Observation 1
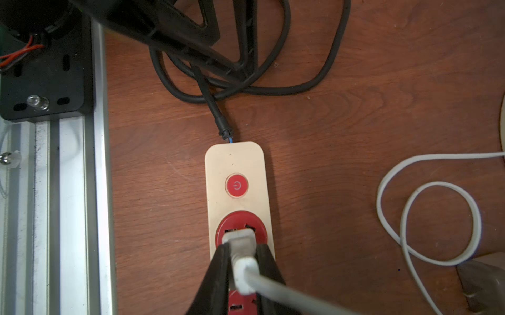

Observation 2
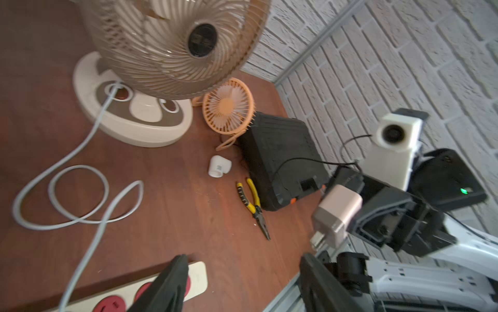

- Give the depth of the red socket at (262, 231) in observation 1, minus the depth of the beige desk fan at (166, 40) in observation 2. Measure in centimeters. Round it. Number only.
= -9
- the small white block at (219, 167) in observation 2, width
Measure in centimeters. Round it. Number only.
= 5
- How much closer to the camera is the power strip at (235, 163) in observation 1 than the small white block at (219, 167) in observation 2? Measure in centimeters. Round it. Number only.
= 28
